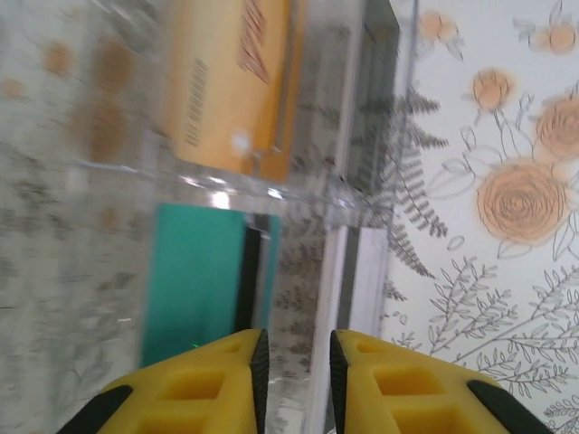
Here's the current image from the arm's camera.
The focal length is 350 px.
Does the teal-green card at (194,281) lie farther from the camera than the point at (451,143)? no
